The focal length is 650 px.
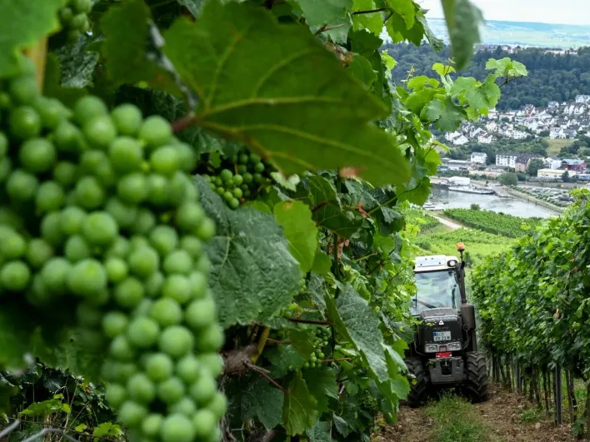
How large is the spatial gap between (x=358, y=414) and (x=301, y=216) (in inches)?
197

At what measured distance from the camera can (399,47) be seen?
1965cm

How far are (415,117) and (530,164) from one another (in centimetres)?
4377

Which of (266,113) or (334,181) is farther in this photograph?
(334,181)

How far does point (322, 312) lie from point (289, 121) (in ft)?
4.73

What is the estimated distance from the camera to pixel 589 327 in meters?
8.57

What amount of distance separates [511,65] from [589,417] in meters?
7.06

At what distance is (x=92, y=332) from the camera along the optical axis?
22.1 inches

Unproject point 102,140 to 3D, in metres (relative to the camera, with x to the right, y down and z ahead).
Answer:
(-0.15, -0.07, 0.53)

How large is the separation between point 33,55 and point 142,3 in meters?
0.11

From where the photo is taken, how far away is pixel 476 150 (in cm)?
5069

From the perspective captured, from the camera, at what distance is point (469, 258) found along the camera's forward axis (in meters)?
28.4

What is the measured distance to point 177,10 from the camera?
1225 mm

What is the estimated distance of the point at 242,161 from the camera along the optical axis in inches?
59.8

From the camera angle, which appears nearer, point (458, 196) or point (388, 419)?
point (388, 419)

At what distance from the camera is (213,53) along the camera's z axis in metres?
0.67

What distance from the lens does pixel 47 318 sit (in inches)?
24.6

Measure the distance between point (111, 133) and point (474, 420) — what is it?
12428 mm

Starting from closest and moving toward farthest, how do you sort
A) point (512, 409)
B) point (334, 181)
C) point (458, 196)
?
1. point (334, 181)
2. point (512, 409)
3. point (458, 196)

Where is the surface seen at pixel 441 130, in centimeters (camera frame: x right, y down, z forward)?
(103, -64, 455)

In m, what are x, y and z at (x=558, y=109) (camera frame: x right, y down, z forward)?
(23.10, -9.79, 55.93)

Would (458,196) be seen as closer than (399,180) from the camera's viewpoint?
No

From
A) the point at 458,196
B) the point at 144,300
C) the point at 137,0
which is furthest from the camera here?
the point at 458,196
